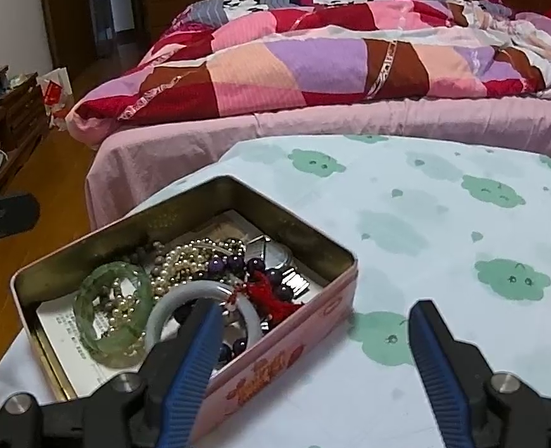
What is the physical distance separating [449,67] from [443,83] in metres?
0.072

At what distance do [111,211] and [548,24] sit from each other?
175.4 cm

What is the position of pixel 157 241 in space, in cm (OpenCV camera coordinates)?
(-9.1, 1.4, 29.0)

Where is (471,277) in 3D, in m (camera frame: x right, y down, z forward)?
(0.152, 0.043, 0.274)

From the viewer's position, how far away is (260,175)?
39.8cm

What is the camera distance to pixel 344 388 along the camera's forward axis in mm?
217

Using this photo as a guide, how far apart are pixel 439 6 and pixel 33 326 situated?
1.592 metres

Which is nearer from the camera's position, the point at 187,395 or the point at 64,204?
the point at 187,395

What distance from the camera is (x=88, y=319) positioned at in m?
0.246

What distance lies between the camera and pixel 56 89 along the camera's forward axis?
247.1 centimetres

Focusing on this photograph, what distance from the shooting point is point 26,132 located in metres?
1.821

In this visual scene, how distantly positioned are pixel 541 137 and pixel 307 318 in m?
1.080

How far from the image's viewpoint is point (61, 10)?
2693 millimetres

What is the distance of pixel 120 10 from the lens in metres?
4.017

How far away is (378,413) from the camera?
0.201m

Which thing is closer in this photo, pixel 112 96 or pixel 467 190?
pixel 467 190

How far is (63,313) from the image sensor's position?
0.818 feet

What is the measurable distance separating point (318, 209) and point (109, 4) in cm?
484.9

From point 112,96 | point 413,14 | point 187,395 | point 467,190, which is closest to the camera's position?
point 187,395

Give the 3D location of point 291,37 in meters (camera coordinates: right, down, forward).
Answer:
(0.035, -0.516, 0.987)

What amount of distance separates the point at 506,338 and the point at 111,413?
0.829 ft

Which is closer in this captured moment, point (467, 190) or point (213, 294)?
point (213, 294)

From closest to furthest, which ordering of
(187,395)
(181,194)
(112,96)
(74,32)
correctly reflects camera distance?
(187,395), (181,194), (112,96), (74,32)
